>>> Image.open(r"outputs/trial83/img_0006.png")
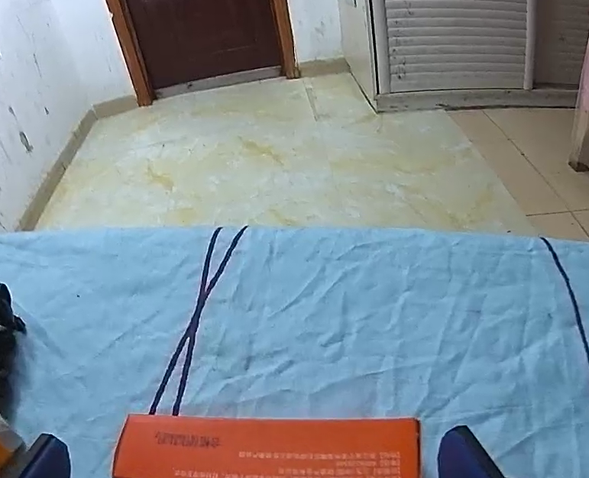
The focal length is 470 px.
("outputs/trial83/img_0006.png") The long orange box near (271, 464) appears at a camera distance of 0.12 m.
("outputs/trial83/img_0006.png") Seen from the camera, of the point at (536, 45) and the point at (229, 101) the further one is the point at (229, 101).
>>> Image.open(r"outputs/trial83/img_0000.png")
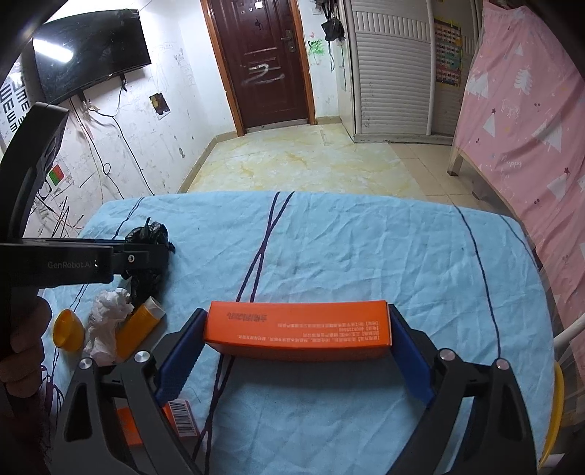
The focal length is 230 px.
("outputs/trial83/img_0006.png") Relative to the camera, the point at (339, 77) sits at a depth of 2.42 m.
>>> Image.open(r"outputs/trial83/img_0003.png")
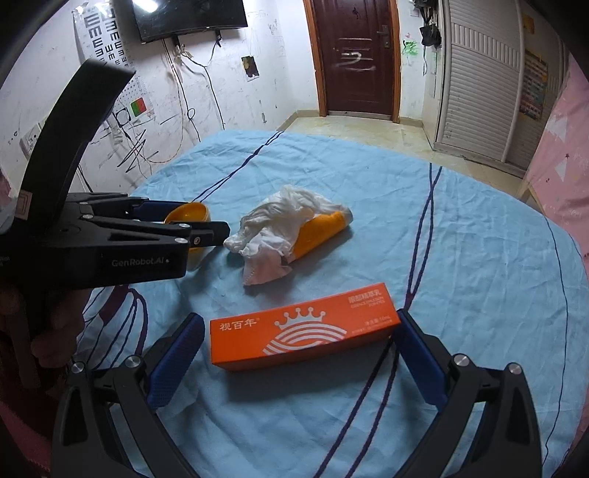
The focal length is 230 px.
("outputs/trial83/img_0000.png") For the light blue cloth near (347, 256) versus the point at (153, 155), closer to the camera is the light blue cloth near (347, 256).
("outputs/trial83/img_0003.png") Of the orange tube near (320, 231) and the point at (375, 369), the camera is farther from the orange tube near (320, 231).
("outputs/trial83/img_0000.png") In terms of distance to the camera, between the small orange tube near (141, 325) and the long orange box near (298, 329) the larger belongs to the small orange tube.
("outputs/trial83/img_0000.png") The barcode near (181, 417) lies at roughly 0.08 m from the camera.
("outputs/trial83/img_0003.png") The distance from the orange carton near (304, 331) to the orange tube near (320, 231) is 0.07 m.
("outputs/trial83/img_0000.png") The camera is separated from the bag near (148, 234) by 0.15 m.
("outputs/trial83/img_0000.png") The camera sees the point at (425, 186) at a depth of 1.32 m.
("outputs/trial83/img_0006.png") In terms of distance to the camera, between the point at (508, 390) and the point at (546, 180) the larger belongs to the point at (546, 180).
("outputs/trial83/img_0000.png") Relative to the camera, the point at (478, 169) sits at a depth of 1.02 m.
